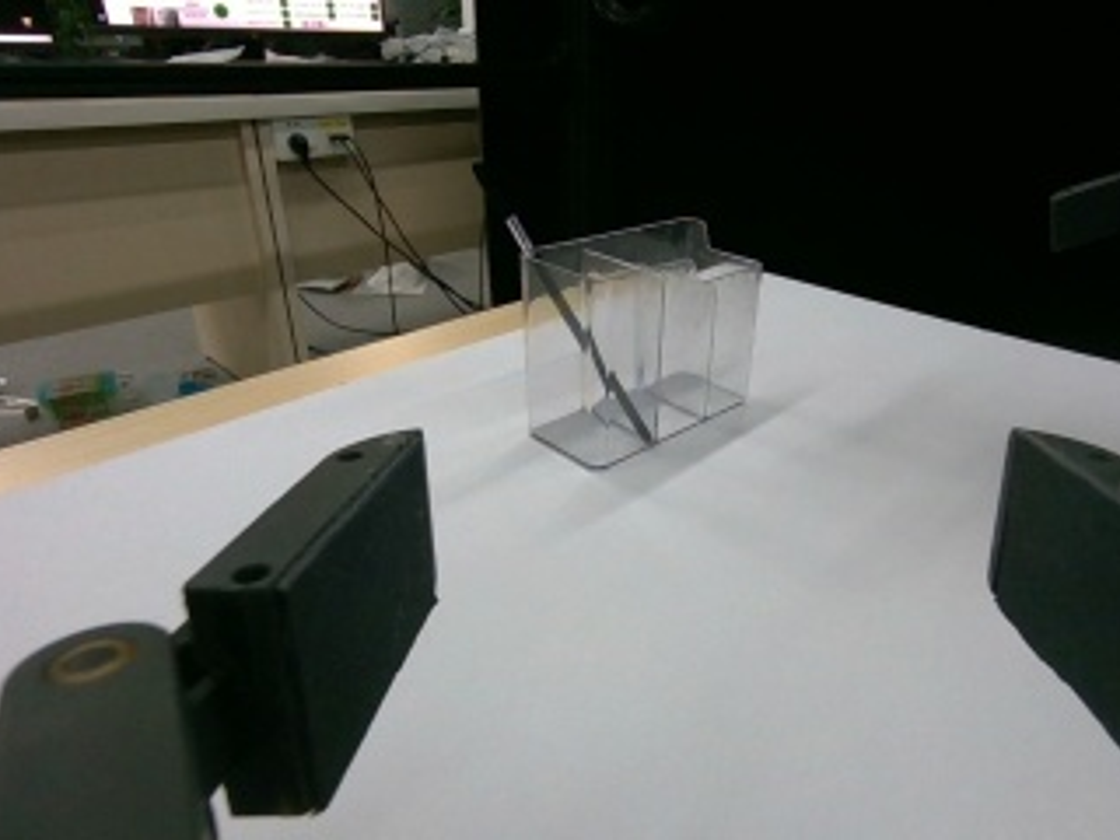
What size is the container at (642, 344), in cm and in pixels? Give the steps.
Real size ≈ 12.7 cm
Edge pixels: (635, 229), (635, 453)
Size in the image = 453 − 229 = 224 px
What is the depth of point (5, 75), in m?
0.866
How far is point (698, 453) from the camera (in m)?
0.410
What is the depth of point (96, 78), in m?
0.943
